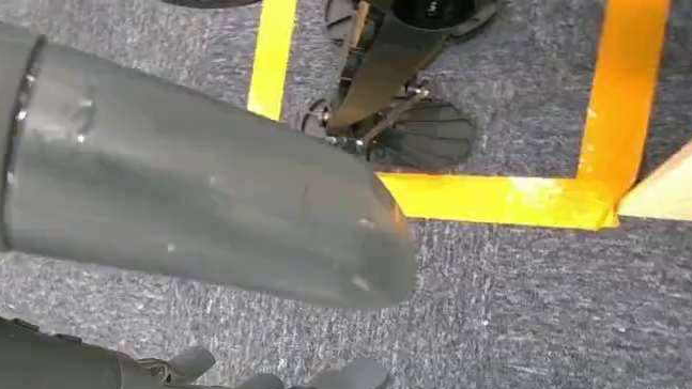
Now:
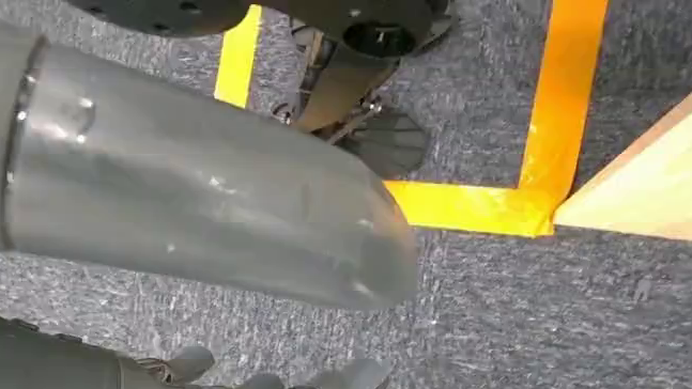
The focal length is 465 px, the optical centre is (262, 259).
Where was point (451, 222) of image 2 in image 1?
[503, 217]
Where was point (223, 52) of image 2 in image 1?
[256, 52]
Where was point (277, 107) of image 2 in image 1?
[314, 103]
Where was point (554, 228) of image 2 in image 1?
[619, 219]
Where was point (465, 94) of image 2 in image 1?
[515, 81]
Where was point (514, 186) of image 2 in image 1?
[572, 176]
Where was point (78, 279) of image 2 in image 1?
[115, 283]
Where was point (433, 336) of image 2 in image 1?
[485, 337]
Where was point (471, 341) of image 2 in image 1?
[527, 343]
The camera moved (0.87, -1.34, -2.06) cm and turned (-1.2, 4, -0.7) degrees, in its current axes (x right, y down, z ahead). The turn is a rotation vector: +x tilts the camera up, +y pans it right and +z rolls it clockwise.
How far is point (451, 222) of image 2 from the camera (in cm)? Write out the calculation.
Match in image 1: (503, 217)
Lens distortion: small
With the camera's turn undone = (503, 217) rotated by (1.2, -4, 0.7) degrees = (464, 211)
Shift in x = 464 - 451 = 13 px
Pixels from centre = 464 - 262 = 202 px
Depth = (focal length * move right - pixels from centre * move ahead) / shift = (465 * 0.87 - 202 * (-2.06)) / 13 = (404.55 - (-416.12)) / 13 = 820.67 / 13 = 63.1 cm
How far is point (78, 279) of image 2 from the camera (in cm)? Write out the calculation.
Match in image 1: (115, 283)
Lens distortion: small
With the camera's turn undone = (115, 283) rotated by (1.2, -4, 0.7) degrees = (78, 272)
Shift in y = 272 - 279 = -7 px, too small to triangulate
Depth ~ 85.5 cm
